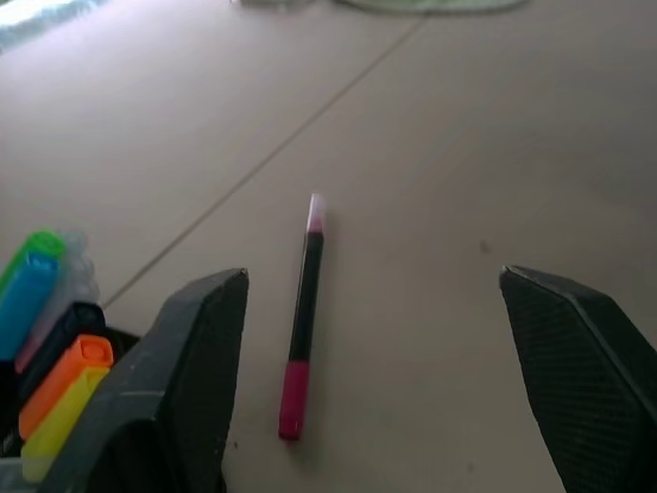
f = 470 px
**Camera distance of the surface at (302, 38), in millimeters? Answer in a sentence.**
Along the camera's viewing axis, the surface at (302, 38) is 422 mm out.

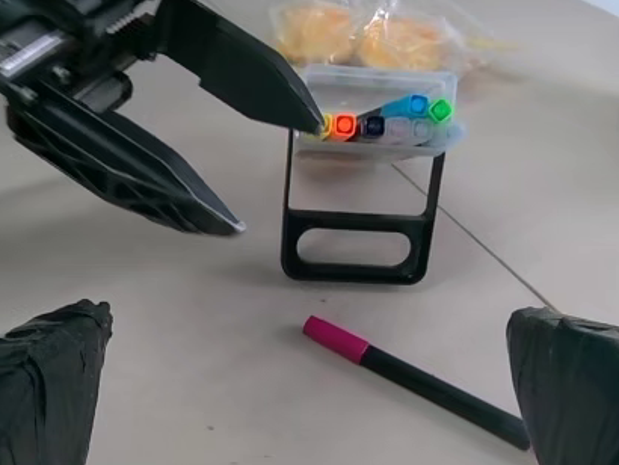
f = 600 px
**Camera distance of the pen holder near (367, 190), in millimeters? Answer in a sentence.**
Along the camera's viewing axis, the pen holder near (367, 190) is 385 mm out.

